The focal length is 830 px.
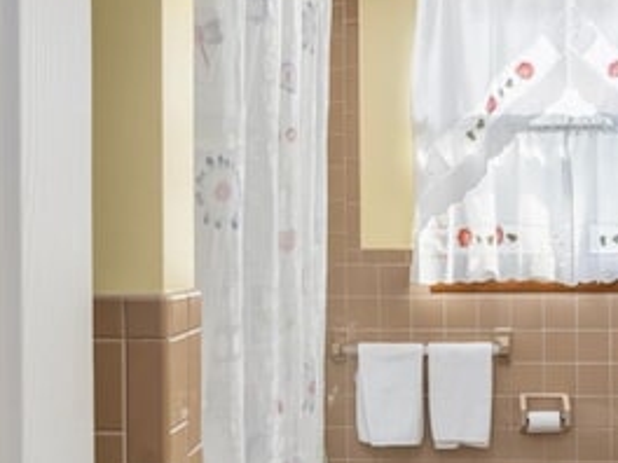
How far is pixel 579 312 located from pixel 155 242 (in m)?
2.03

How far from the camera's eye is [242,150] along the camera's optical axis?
1.53m

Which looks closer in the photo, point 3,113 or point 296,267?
point 3,113

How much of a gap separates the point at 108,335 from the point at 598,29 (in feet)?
7.14

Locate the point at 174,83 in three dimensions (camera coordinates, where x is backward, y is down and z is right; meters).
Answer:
(-1.09, -0.19, -0.17)

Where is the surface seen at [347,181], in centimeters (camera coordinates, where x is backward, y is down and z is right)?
(-291, -18, 14)

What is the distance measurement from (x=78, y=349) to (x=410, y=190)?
218 centimetres

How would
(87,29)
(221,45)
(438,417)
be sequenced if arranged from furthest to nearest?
(438,417) → (221,45) → (87,29)

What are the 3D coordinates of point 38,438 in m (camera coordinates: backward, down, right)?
(-0.71, 0.17, -0.21)

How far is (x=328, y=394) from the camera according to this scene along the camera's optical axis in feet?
9.59

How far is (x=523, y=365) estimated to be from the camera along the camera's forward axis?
9.10ft

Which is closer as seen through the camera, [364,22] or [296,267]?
[296,267]

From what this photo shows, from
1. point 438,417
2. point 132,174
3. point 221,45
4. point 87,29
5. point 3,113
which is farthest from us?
point 438,417

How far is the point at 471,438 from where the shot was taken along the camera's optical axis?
9.04ft

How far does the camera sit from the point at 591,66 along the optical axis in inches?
105

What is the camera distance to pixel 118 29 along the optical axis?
106 centimetres

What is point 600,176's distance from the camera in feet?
8.77

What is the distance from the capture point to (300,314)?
1.92m

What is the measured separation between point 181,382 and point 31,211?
448mm

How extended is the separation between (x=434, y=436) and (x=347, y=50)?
1.36 meters

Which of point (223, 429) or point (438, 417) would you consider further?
point (438, 417)

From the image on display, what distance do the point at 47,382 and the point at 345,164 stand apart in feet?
7.35

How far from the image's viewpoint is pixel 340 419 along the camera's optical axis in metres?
2.92
